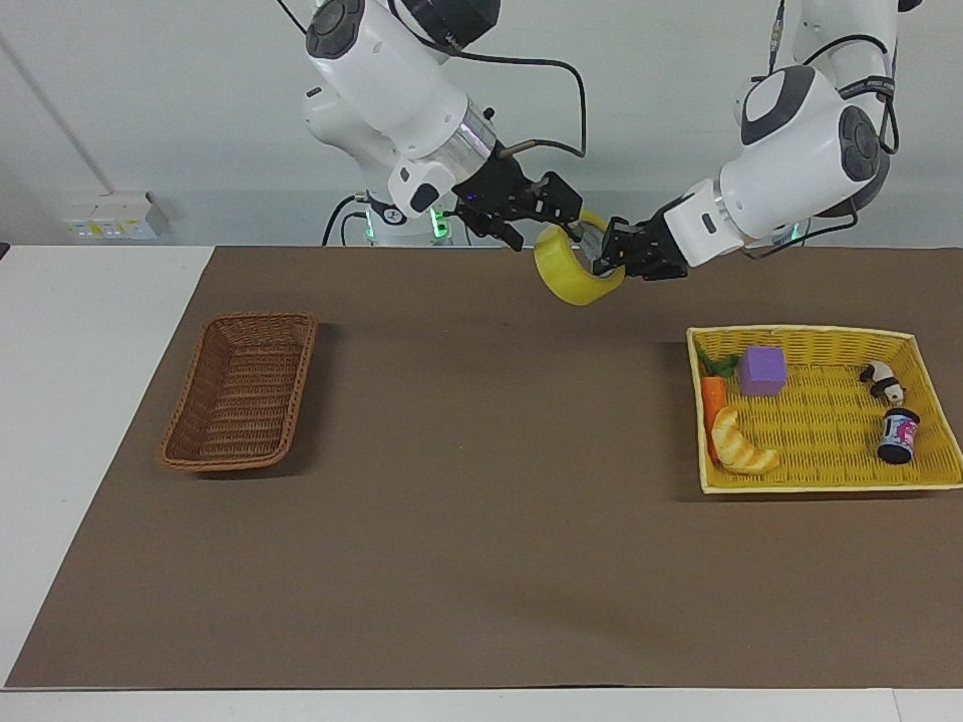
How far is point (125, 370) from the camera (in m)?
1.058
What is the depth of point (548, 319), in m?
1.139
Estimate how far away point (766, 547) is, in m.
0.892
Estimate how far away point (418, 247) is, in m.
1.371
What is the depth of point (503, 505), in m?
0.922
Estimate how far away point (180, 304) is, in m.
1.150
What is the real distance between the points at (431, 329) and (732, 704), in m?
0.755
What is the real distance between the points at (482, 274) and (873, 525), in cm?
80.3
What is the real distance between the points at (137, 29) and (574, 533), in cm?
159.8
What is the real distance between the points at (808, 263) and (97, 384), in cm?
130.0
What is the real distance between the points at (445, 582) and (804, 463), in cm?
56.8
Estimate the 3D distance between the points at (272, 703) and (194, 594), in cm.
19.2
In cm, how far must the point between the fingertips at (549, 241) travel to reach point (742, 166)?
26.2
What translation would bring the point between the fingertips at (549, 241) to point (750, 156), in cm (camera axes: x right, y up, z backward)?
20.5, 5.0, 16.9
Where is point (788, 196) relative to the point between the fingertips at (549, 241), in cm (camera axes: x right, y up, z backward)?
23.2, 0.4, 19.9
